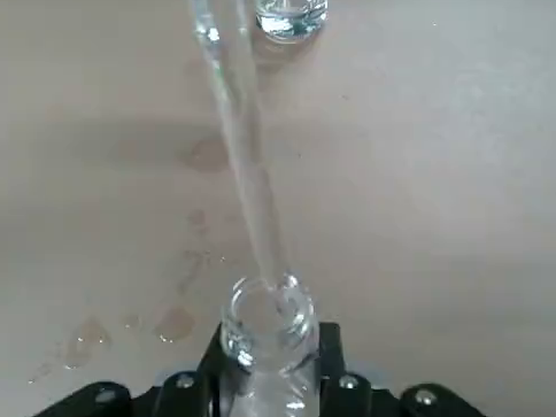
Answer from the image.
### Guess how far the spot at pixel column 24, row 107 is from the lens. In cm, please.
The camera is 36.3 cm from the spot at pixel column 24, row 107.

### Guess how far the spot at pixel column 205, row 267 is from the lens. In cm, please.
The camera is 28.8 cm from the spot at pixel column 205, row 267.

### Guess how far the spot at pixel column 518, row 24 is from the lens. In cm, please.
The camera is 32.9 cm from the spot at pixel column 518, row 24.

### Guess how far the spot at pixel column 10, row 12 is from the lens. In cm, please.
The camera is 41.1 cm from the spot at pixel column 10, row 12.

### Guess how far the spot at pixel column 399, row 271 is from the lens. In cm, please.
The camera is 26.9 cm from the spot at pixel column 399, row 271.

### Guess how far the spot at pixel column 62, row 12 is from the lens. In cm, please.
The camera is 40.2 cm from the spot at pixel column 62, row 12.

